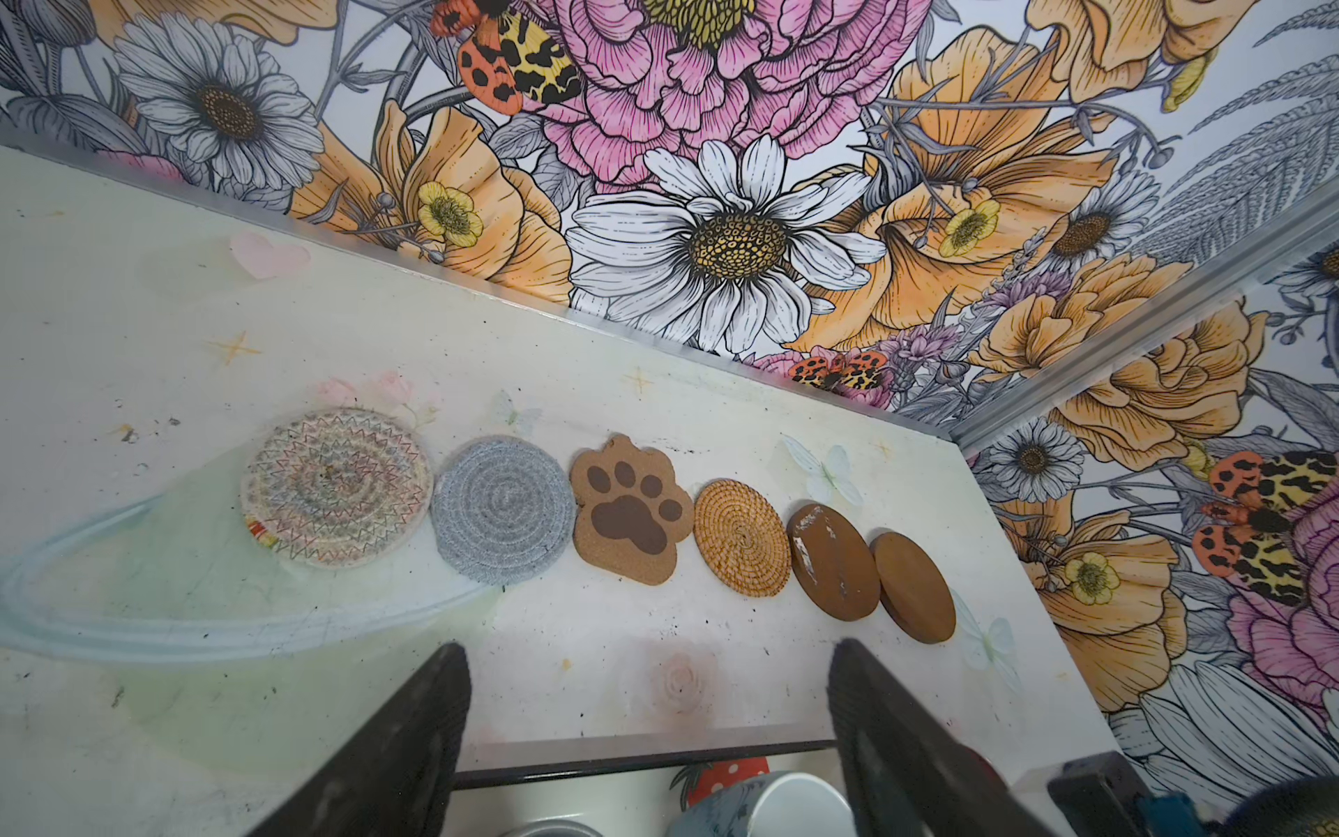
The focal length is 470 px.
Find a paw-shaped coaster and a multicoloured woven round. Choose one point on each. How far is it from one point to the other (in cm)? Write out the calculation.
Paw-shaped coaster: at (634, 518), depth ≈ 39.7 cm
Multicoloured woven round: at (337, 483), depth ≈ 30.8 cm
Difference across the image ≈ 19.6 cm
Depth difference = 39.7 - 30.8 = 8.9 cm
Straight-line distance = √(difference across the image² + depth difference²) = √(19.6² + 8.9²) = 21.5 cm
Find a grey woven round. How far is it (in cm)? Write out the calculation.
Pixel: (504, 503)
Opposite edges: (487, 439), (519, 581)
Apparent span = √((519 - 487)² + (581 - 439)²) = 146 px
Physical span ≈ 10.6 cm
Distance = focal length × physical span / apparent span = 470 × 10.6 / 146 = 34.1 cm
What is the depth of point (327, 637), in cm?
26.6
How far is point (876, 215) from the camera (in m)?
0.491
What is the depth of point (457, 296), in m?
0.452
